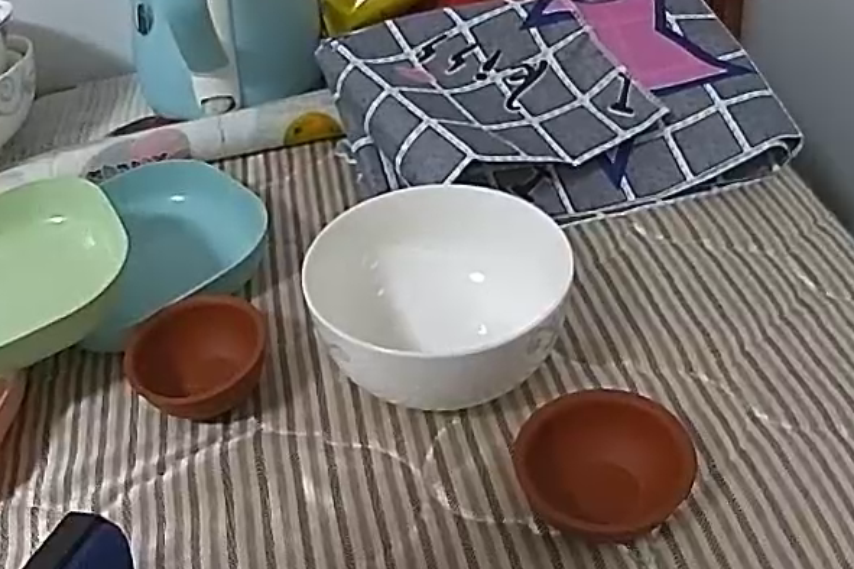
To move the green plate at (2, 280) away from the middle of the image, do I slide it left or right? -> Left.
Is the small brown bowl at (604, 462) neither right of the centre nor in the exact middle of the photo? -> No.
